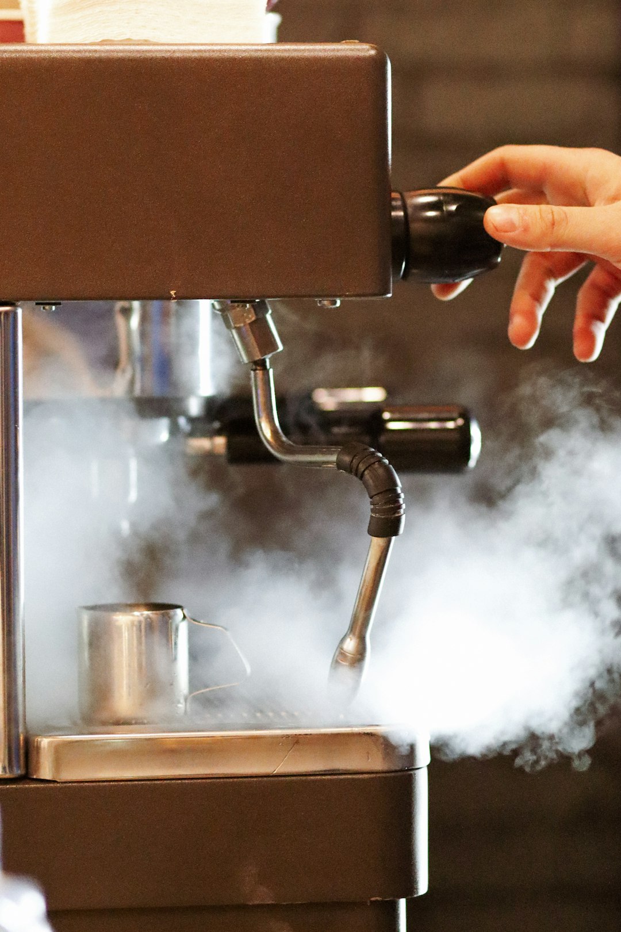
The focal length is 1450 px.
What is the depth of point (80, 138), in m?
0.635
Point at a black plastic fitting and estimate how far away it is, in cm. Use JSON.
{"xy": [441, 236], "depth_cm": 67.3}
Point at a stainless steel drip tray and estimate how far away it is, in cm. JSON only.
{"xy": [221, 754], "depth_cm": 66.6}
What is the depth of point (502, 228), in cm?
67.9
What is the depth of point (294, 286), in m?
0.648
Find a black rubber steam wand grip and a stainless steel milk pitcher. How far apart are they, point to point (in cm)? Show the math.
Black rubber steam wand grip: at (376, 488), depth ≈ 68.3 cm
Stainless steel milk pitcher: at (140, 664), depth ≈ 70.3 cm
Difference across the image ≈ 14.3 cm
Depth difference = 70.3 − 68.3 = 2.0 cm
Total distance = √(difference across the image² + depth difference²) = √(14.3² + 2.0²) = 14.4 cm
